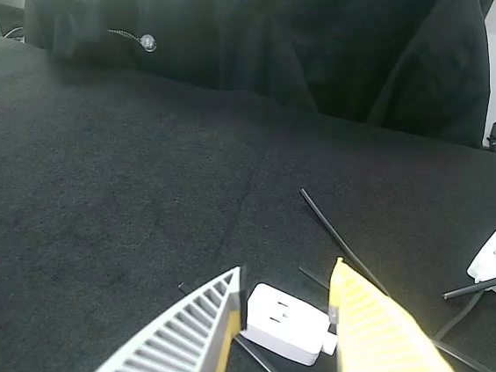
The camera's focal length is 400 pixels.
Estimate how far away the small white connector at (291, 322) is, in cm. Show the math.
Actual size ≈ 3.3 cm
Endpoints: (277, 353), (302, 301)
Size in pixels = √((302 − 277)² + (353 − 301)²) = 58 px
Distance = focal length × actual size ÷ size in pixels = 400 × 3.3 ÷ 58 = 22.8 cm
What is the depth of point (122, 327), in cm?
23.4
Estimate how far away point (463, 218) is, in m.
0.342
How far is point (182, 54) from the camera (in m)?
0.454
